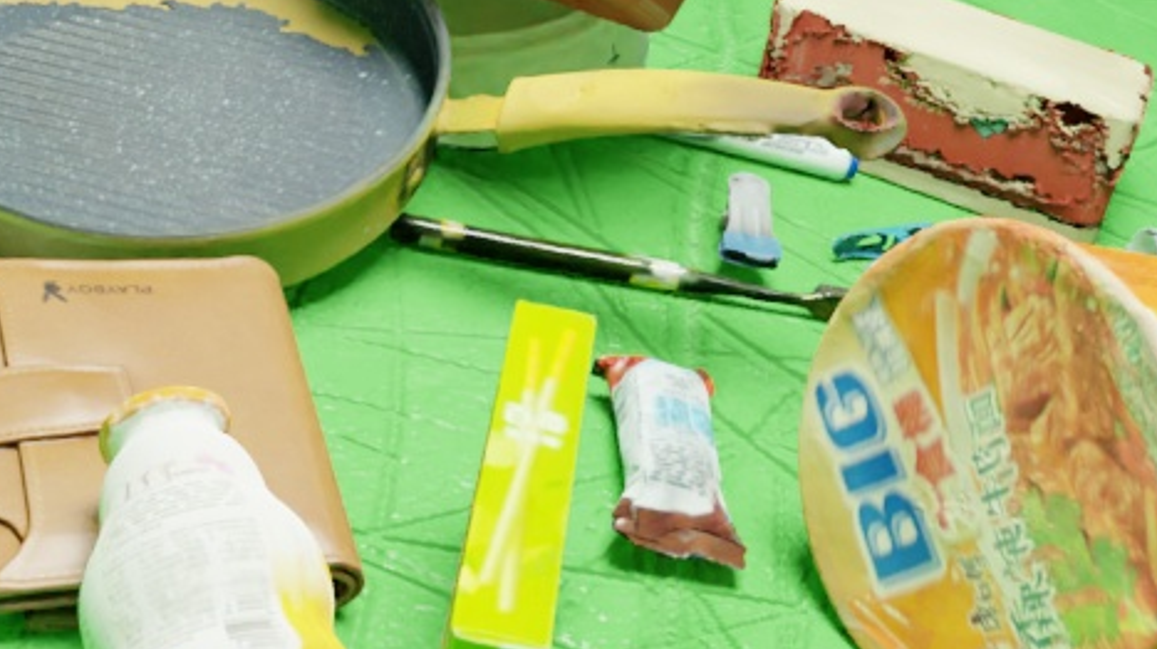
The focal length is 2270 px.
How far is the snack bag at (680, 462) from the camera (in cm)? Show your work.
Edges: (656, 357), (677, 558)
Real size parallel to the image plane ≈ 6.6 cm
Size in pixels = √((677 − 656)² + (558 − 357)²) = 202 px
Distance = focal length × real size / size in pixels = 2270 × 6.6 / 202 = 74.2 cm
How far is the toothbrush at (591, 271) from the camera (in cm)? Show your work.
Edges: (391, 228), (837, 306)
Real size parallel to the image plane ≈ 17.1 cm
Size in pixels = √((837 − 391)² + (306 − 228)²) = 453 px
Distance = focal length × real size / size in pixels = 2270 × 17.1 / 453 = 85.7 cm
